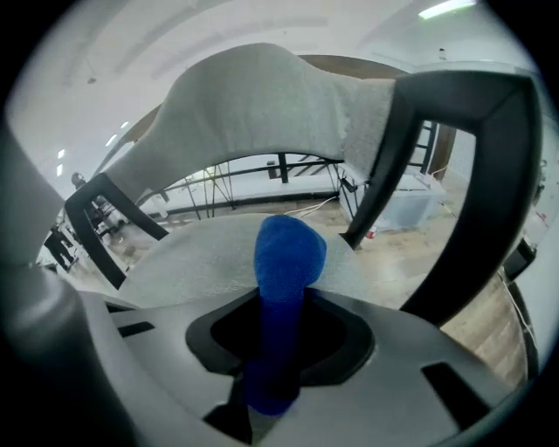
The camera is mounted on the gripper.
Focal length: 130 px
In camera coordinates, the point at (210, 292) has a depth of 13.6 centimetres.
Judging by eye, the point at (197, 216) is 110.5 centimetres from the camera.
Straight-line distance, the point at (196, 235) to the point at (356, 222): 28.1 centimetres.
Seen from the camera, the point at (356, 222) lies at a depth of 18.2 centimetres.
